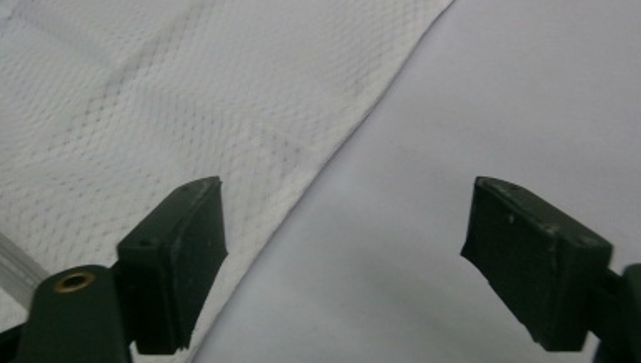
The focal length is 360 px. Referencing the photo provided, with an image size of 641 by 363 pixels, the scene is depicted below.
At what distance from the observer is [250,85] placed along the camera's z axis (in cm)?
20.4

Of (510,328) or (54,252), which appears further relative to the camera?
(54,252)

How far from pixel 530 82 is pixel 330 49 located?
0.107 m

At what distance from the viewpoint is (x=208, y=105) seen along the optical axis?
197mm

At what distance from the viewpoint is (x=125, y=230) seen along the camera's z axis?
16.4 cm

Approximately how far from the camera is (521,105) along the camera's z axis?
0.569ft

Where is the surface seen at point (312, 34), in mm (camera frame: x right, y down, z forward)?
(-5, -89, 219)

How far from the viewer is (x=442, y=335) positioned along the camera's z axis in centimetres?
12.6

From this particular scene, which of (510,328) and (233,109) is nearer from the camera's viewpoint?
(510,328)

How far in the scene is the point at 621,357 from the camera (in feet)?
0.191

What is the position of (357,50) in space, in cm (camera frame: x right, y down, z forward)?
(2.1, -7.4, 20.7)

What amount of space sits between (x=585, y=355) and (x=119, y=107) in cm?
24.4

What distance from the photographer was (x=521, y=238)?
76mm

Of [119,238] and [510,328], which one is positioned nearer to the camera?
[510,328]

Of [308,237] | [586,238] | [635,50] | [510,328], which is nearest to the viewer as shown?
[586,238]

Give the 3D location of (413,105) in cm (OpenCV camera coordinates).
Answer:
(4.7, -3.8, 18.2)

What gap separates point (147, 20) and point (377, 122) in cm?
17.9

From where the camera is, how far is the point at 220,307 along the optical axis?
0.465ft

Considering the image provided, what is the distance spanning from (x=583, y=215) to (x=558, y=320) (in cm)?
9.7

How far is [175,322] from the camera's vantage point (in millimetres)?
70

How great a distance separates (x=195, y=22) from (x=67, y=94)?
9.0 centimetres

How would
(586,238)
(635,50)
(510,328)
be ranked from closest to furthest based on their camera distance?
(586,238)
(510,328)
(635,50)

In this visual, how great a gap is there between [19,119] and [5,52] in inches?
2.89
